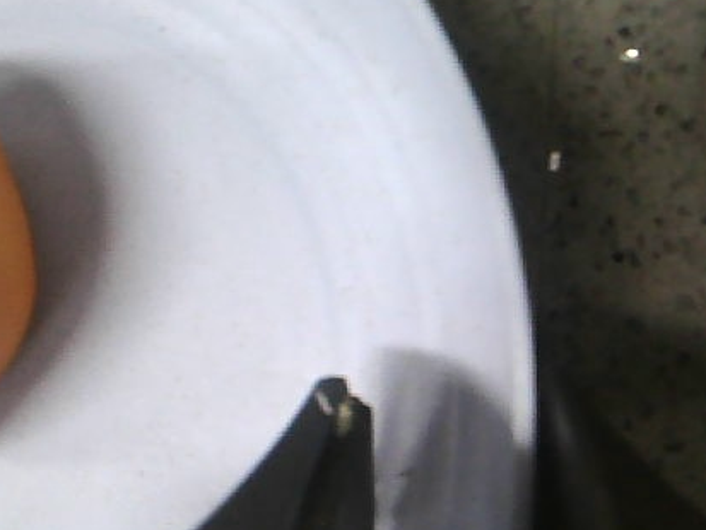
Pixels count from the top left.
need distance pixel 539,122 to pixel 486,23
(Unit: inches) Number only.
0.8
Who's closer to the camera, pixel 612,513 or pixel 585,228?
pixel 612,513
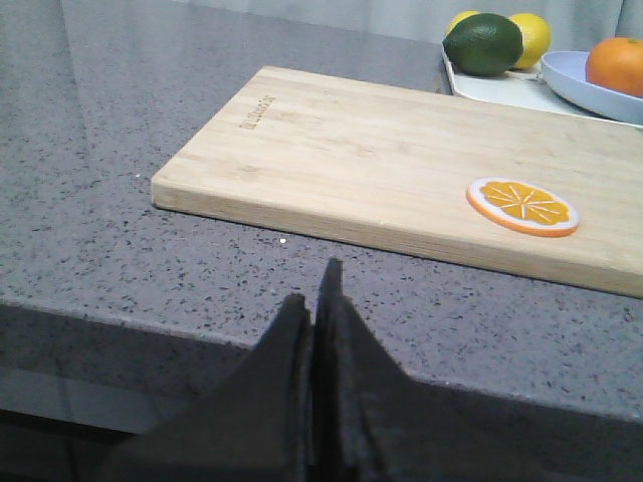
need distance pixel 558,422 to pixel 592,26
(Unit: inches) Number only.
26.8
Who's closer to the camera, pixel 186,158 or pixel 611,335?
pixel 611,335
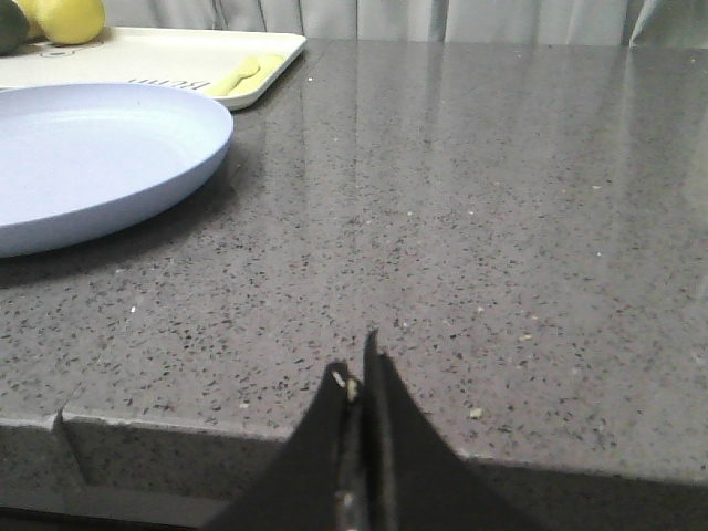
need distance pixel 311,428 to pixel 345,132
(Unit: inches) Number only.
13.9
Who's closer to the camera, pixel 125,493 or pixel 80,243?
pixel 125,493
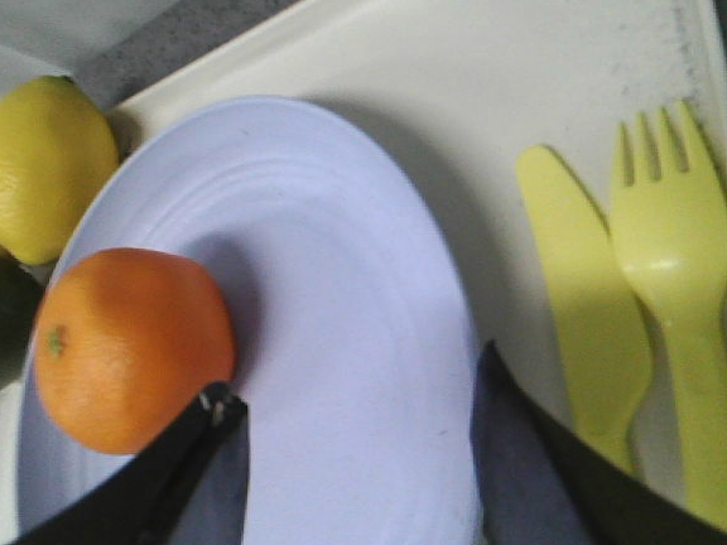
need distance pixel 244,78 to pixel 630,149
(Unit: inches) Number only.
6.6
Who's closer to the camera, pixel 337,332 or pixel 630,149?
pixel 630,149
